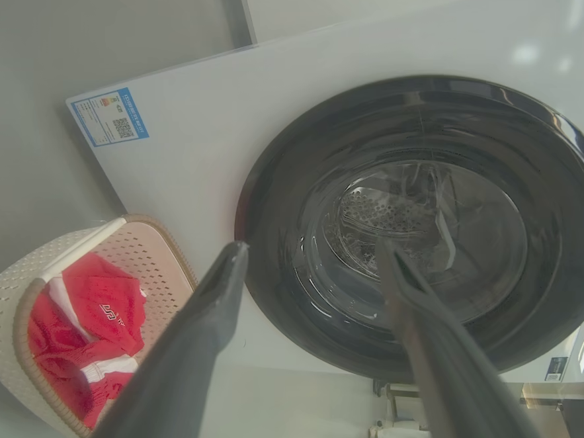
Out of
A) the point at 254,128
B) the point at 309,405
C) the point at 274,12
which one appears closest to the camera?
the point at 254,128

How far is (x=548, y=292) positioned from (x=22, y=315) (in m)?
0.579

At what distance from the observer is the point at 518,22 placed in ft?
0.954

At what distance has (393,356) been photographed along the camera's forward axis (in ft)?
1.581

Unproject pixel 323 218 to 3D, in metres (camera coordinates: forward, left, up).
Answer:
(0.486, -0.048, 0.001)

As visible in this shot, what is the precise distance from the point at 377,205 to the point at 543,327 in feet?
0.911

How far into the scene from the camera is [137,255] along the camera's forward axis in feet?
1.758

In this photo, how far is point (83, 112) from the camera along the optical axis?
510mm

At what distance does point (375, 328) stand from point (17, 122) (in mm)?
593

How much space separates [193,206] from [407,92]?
1.184 feet

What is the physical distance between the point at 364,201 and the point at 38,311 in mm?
449

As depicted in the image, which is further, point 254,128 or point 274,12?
point 274,12

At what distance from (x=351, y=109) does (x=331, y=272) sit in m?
0.276

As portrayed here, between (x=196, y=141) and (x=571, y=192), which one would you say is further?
(x=196, y=141)

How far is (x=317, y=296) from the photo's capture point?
527 mm

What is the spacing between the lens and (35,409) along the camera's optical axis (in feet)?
1.138

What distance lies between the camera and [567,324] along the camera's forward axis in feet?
1.281

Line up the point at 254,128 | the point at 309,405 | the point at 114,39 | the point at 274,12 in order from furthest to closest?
the point at 309,405
the point at 274,12
the point at 114,39
the point at 254,128

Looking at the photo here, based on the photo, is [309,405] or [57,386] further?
[309,405]

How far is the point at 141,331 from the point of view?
621 mm

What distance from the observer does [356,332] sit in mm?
501

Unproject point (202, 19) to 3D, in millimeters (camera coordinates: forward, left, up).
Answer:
(927, 245, 551)

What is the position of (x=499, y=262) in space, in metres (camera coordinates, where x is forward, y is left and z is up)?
(0.434, -0.291, -0.062)
